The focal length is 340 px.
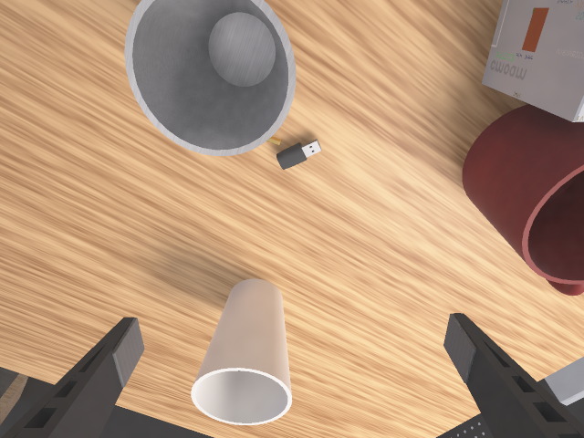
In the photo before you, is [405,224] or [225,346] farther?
[405,224]

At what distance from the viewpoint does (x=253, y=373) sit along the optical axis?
0.293 meters

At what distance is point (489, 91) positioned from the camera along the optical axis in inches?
8.85

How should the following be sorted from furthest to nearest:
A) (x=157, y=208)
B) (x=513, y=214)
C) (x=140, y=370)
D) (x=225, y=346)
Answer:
(x=140, y=370), (x=157, y=208), (x=225, y=346), (x=513, y=214)

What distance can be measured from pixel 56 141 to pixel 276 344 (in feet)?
0.725

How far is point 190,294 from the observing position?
327mm

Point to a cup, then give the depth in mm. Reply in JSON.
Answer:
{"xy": [211, 72], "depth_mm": 209}

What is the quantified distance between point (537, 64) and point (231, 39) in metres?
0.167

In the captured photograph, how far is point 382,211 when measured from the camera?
0.901 ft

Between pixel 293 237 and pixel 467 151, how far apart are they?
0.148 metres

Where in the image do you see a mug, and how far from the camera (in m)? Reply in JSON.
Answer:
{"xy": [525, 182], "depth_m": 0.188}

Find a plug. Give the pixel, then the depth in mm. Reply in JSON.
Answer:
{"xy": [297, 153], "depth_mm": 237}

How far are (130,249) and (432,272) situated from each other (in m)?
0.270

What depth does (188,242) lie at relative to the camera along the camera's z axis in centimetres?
29.4

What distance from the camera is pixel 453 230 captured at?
11.16 inches

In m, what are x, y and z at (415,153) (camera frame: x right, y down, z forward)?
(0.090, -0.048, 0.248)

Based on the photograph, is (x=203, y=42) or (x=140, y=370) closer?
(x=203, y=42)

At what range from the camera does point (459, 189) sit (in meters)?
0.263

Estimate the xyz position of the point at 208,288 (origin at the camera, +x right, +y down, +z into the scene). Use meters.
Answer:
(-0.079, 0.066, 0.323)

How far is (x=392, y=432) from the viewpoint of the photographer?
45.7 cm
